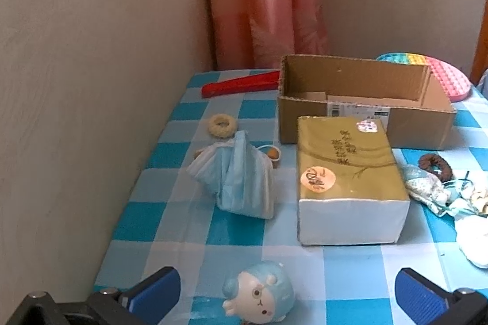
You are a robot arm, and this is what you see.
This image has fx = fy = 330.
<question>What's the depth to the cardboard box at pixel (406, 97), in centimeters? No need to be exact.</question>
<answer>50 cm.</answer>
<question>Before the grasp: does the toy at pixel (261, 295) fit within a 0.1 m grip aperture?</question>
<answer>Yes.</answer>
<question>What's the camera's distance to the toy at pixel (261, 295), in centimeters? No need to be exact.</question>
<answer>22 cm.</answer>
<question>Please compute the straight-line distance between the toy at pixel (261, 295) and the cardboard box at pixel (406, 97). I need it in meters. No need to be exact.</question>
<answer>0.41 m.</answer>
